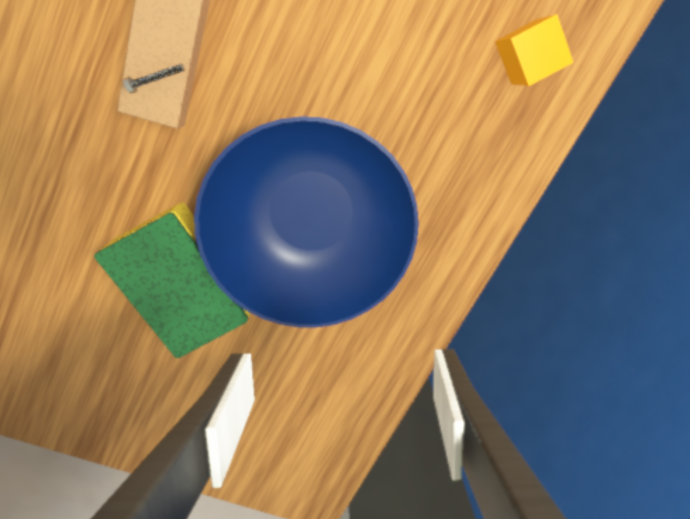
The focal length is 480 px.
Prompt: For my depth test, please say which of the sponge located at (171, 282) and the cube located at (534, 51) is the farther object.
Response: The sponge

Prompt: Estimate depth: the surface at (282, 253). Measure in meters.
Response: Approximately 0.427 m

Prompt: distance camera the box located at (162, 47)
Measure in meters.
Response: Approximately 0.348 m

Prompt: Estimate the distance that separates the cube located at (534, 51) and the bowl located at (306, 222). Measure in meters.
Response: Approximately 0.226 m

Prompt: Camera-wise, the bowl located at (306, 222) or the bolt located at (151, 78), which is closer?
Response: The bolt

